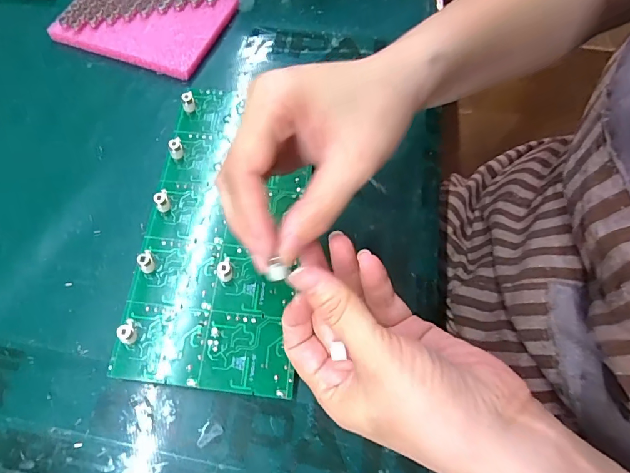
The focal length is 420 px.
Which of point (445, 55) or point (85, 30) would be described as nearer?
point (445, 55)

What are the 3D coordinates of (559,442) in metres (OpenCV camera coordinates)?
(0.097, 0.083, 0.180)

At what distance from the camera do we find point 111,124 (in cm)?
32.8

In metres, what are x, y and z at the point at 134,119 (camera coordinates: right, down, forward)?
(-0.149, -0.096, 0.330)

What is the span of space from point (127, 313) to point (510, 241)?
296 millimetres

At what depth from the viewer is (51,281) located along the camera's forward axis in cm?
26.2

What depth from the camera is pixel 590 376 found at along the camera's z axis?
0.286 meters

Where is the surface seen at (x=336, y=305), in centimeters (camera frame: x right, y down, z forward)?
(0.9, 3.1, 18.9)

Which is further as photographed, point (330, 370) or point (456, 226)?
point (456, 226)

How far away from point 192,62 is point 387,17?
18.0cm

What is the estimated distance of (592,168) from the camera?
234 mm

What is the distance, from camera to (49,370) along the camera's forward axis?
0.774 feet

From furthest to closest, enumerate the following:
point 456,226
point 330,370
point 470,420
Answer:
point 456,226
point 330,370
point 470,420

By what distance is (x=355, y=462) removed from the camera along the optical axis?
230 mm

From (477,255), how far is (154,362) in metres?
0.309

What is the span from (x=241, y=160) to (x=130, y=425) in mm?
166

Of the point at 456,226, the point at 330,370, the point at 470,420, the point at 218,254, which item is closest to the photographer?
the point at 470,420

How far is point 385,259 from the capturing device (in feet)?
0.945

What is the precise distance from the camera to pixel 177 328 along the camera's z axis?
246 mm

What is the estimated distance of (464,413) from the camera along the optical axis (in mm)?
169

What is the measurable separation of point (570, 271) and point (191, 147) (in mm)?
276

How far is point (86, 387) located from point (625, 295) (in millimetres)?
287

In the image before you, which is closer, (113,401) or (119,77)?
(113,401)
